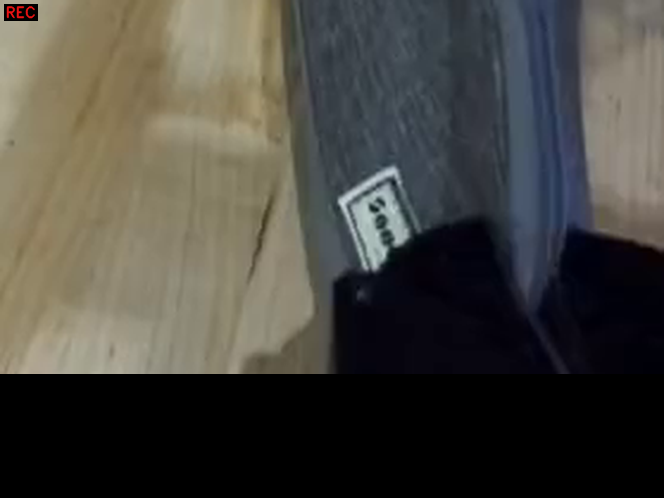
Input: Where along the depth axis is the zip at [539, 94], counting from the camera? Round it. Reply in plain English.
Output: The zip at [539, 94] sits 19 centimetres from the camera.
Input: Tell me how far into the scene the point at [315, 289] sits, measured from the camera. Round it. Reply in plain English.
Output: In this image, the depth of the point at [315, 289] is roughly 26 centimetres.
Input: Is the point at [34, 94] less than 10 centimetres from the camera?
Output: no
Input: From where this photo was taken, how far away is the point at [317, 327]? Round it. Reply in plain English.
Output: The camera depth at the point at [317, 327] is 26 centimetres.
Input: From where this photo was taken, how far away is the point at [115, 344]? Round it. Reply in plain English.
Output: The z-distance from the camera to the point at [115, 344] is 25 centimetres.
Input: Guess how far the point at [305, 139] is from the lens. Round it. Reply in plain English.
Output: The point at [305, 139] is at a depth of 28 centimetres.
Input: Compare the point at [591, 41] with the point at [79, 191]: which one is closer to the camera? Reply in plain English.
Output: Between the point at [591, 41] and the point at [79, 191], the lens is nearest to the point at [79, 191].
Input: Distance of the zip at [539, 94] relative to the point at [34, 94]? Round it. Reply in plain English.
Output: The Euclidean distance from the point at [34, 94] to the zip at [539, 94] measures 17 centimetres.
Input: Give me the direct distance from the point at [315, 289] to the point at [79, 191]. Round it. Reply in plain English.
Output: The real-world distance between the point at [315, 289] and the point at [79, 191] is approximately 8 centimetres.
